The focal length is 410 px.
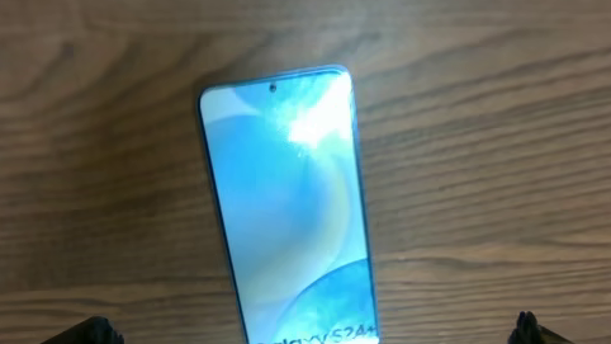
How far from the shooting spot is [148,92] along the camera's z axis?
20.6 cm

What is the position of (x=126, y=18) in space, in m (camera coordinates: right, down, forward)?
(-0.085, -0.072, 0.200)

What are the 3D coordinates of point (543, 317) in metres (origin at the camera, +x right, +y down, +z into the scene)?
(0.152, 0.093, 0.251)

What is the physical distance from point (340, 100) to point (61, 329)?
0.194 meters

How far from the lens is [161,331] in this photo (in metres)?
0.228

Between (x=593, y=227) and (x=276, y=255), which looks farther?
(x=593, y=227)

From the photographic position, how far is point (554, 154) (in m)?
0.233

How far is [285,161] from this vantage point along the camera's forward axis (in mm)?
210

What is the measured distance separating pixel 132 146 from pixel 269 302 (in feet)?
0.355

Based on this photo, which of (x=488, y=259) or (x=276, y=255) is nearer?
(x=276, y=255)

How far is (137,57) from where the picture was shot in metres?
0.203

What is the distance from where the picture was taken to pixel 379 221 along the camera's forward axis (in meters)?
0.229

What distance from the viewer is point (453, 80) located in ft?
0.723

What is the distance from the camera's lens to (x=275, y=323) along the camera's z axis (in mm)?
225

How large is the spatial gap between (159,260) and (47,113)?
0.091 metres

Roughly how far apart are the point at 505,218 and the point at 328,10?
15.3cm

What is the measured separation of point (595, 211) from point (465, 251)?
85 mm

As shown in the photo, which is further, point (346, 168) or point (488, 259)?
point (488, 259)

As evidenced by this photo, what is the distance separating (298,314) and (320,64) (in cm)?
13.4

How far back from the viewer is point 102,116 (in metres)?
0.206

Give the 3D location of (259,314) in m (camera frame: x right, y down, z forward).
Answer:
(-0.025, 0.078, 0.223)
